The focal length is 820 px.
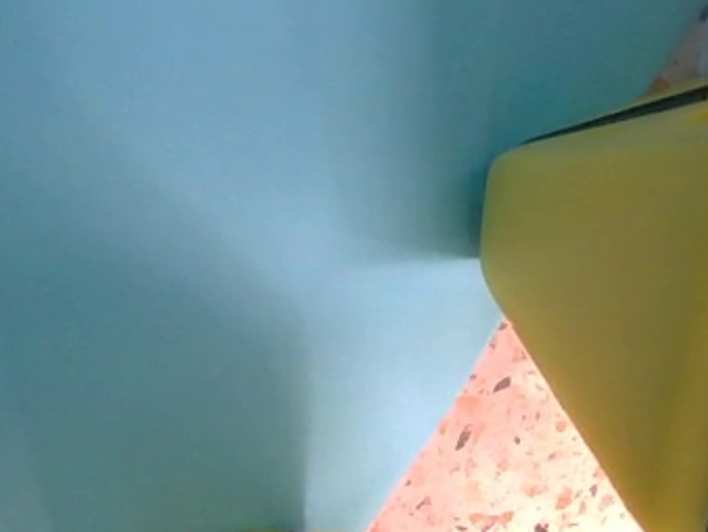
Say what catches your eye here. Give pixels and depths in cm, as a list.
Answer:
- beige speckled tabletop (514,510): 11.0 cm

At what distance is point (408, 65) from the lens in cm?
8.6

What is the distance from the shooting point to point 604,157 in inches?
2.74

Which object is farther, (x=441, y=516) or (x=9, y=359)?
(x=441, y=516)

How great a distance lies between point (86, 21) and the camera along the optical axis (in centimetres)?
6.9

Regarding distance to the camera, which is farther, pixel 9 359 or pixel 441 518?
pixel 441 518

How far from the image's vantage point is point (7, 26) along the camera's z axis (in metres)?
0.066

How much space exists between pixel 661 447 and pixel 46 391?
0.054 metres

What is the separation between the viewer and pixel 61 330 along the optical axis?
75mm

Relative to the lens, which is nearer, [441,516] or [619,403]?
[619,403]

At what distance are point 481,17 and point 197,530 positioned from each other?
63mm

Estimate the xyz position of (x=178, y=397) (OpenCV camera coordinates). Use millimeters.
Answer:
(-18, 14, 82)

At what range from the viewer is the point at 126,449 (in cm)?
8.1

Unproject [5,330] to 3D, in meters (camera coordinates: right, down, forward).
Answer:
(-0.032, 0.006, 0.072)

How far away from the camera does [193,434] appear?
0.084m

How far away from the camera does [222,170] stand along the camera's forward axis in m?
0.079

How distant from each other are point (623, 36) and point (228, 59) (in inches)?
1.95

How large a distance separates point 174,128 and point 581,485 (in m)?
0.076
